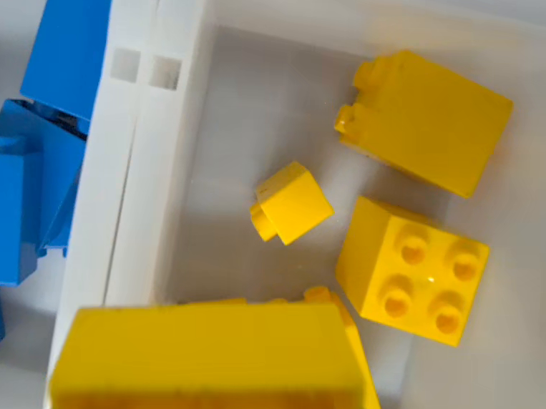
camera-to-yellow bricks located at column 424, row 121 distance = 0.160 metres
range to point column 99, row 269 = 0.115 metres
3D distance between point column 266, row 43 and the yellow bricks located at column 424, row 121 = 0.063 metres
point column 266, row 43 z-depth = 0.180 metres
point column 401, row 46 distance to camera = 0.152 metres
depth to point column 37, row 392 = 0.186 metres
point column 213, row 222 camera range = 0.191 metres
